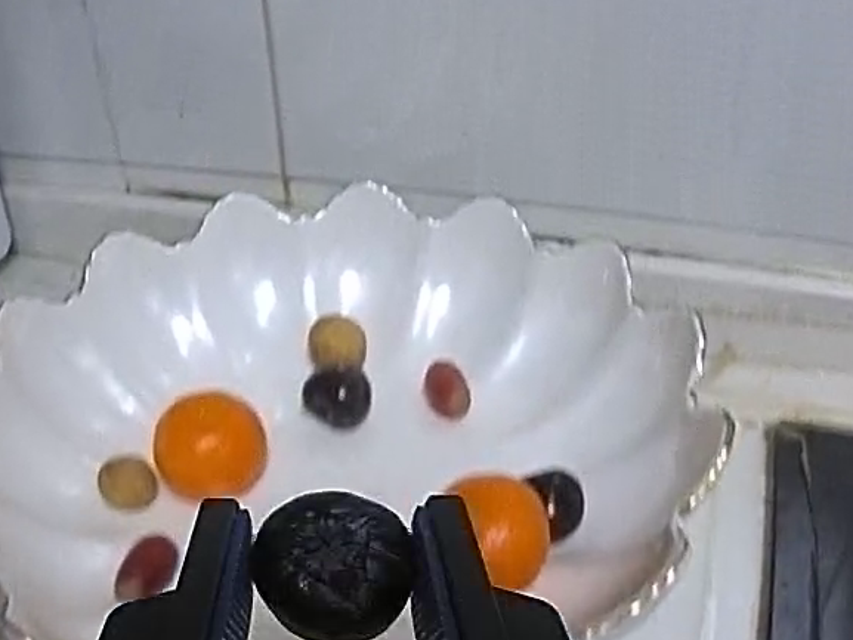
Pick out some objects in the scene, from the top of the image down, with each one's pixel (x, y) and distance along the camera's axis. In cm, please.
brown round fruit: [334, 340], 40.6 cm
brown round fruit: [447, 392], 38.5 cm
orange fruit: [206, 444], 33.9 cm
brown round fruit: [123, 482], 34.3 cm
orange fruit: [507, 516], 28.2 cm
brown round fruit: [150, 566], 30.6 cm

